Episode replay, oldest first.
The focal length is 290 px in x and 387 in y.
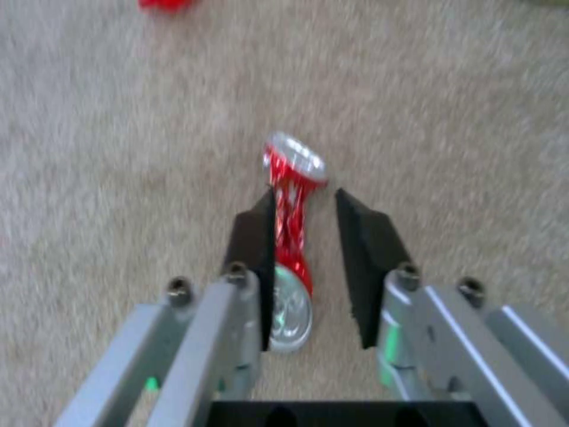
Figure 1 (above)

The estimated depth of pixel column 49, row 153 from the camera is 303 millimetres.
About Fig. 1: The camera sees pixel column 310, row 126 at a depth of 249 millimetres.
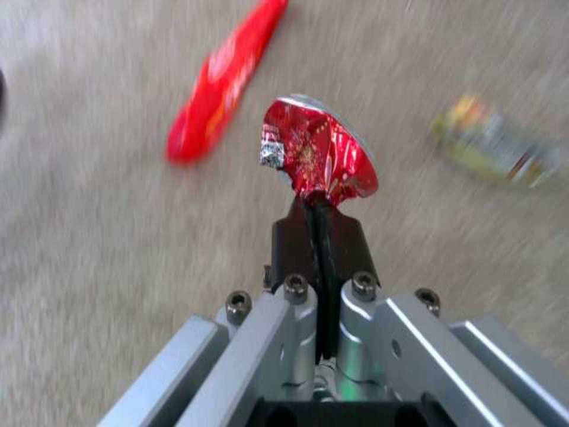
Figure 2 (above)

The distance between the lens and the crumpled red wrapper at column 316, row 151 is 137 millimetres.
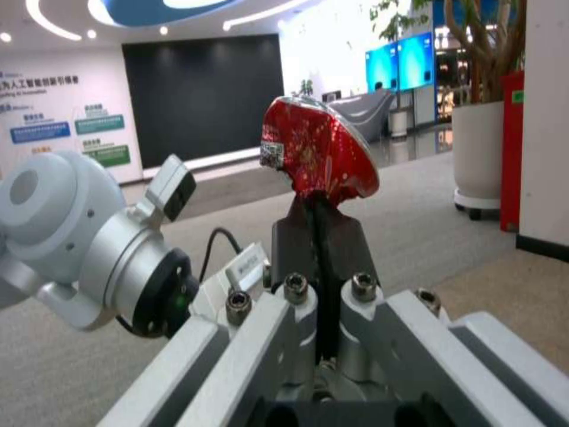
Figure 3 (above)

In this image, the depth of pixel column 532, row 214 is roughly 1184 millimetres.
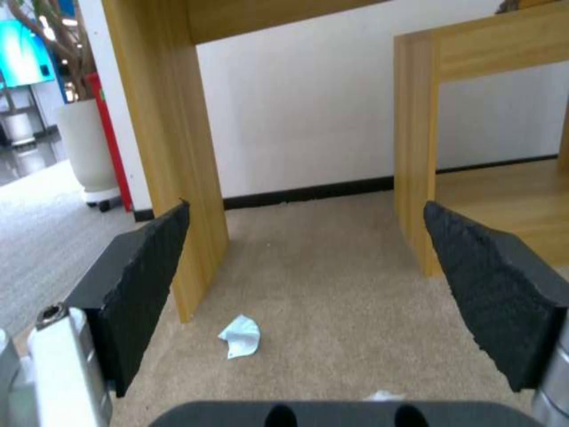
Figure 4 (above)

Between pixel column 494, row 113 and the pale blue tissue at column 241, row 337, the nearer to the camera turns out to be the pale blue tissue at column 241, row 337.
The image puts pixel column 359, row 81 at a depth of 1185 millimetres.
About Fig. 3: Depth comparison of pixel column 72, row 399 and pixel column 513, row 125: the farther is pixel column 513, row 125.
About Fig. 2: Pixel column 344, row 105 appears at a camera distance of 332 millimetres.
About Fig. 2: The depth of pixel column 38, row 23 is 542 millimetres.
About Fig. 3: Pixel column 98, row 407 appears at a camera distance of 865 millimetres.
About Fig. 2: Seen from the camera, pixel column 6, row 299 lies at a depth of 358 millimetres.
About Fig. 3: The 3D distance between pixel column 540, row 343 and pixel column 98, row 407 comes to 1272 millimetres.
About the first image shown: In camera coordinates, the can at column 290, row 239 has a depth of 200 millimetres.
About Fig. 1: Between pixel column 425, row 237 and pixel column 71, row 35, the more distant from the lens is pixel column 71, row 35.
